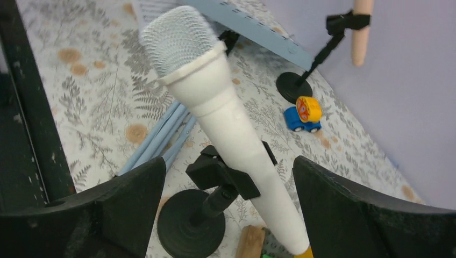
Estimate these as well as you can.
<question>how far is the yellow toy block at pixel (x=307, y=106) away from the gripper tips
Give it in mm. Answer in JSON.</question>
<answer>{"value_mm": 415}</answer>
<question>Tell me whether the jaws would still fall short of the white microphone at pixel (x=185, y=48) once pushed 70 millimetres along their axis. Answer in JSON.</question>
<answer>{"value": false}</answer>
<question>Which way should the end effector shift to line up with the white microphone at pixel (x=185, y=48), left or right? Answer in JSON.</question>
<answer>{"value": "left"}</answer>
